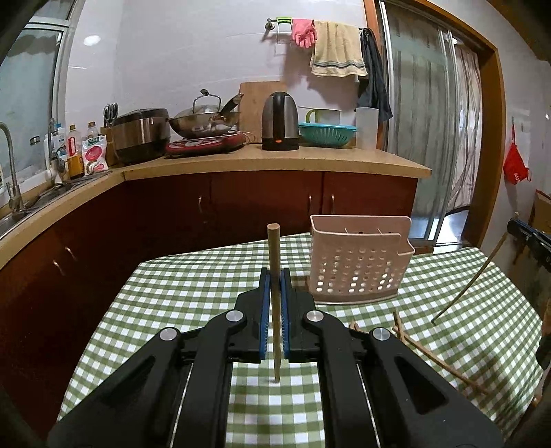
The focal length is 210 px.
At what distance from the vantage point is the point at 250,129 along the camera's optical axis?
1.05 meters

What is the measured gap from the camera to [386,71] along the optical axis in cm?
97.5

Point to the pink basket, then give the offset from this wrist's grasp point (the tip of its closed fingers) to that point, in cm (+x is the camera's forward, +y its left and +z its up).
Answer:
[358, 262], offset (17.6, -12.9, -2.7)

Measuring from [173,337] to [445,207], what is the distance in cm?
197.9

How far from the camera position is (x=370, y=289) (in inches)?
13.23

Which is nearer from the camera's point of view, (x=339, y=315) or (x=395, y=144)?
(x=339, y=315)

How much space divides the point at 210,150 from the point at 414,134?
1496 mm

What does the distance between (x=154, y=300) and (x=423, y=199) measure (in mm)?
1906

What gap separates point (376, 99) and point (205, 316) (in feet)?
3.96

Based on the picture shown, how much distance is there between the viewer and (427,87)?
3.598 ft

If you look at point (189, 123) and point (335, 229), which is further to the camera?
point (189, 123)

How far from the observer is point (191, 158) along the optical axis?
0.69 metres

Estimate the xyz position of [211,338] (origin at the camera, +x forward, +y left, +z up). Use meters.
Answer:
(0.065, 0.023, -0.041)

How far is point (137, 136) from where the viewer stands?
2.292 ft

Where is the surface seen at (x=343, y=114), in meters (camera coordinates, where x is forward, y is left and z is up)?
(1.049, -0.388, 0.611)

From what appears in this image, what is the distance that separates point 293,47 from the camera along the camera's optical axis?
2.907 ft

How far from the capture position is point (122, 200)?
2.145 feet

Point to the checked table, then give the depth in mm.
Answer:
[179, 293], 372 mm

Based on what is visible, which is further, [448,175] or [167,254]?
[448,175]
